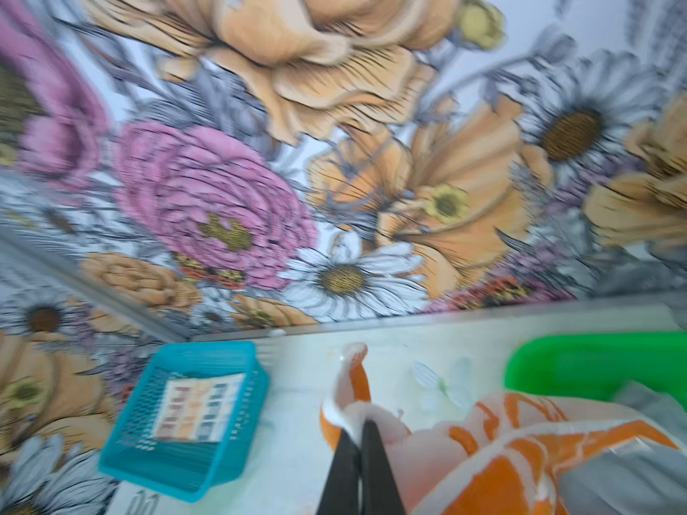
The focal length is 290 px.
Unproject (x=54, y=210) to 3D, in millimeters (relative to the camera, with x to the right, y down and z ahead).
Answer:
(-525, -79, 564)

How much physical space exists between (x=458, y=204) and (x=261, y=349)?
578mm

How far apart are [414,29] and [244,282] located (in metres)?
0.534

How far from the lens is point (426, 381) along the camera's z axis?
1.645 ft

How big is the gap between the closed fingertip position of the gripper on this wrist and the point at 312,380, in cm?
56.0

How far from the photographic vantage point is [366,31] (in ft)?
0.886

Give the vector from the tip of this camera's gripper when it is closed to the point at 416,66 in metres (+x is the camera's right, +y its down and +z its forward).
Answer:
(0.066, -0.225, 0.188)

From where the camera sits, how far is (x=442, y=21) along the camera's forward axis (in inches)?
9.91

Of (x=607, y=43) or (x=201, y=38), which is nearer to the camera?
(x=607, y=43)

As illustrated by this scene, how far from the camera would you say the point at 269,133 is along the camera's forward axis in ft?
1.206

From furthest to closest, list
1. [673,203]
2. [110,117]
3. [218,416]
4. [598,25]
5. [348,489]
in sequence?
[218,416] → [110,117] → [673,203] → [598,25] → [348,489]

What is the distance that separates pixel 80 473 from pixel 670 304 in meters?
1.212

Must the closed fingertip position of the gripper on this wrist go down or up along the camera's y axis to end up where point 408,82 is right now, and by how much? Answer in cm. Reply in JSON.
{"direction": "up", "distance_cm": 21.8}

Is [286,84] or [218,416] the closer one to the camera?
[286,84]

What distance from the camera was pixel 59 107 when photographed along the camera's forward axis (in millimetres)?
398

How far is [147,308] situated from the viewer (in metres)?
0.836

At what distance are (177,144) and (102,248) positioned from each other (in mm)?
384

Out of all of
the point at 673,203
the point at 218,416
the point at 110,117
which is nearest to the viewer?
the point at 673,203

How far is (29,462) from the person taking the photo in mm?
621

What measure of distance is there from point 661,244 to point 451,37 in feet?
1.262

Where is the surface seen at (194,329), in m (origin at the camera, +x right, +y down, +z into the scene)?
(-0.454, 0.210, 0.903)

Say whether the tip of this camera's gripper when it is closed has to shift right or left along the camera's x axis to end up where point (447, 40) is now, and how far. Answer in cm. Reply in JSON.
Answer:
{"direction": "right", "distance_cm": 8.9}

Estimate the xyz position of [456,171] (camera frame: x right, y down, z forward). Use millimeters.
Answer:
(139, -97, 350)

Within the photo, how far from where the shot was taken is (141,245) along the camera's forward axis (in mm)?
607

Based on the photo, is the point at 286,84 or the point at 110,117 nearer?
the point at 286,84

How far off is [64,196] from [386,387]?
25.46 inches

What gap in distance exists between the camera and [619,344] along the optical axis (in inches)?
12.85
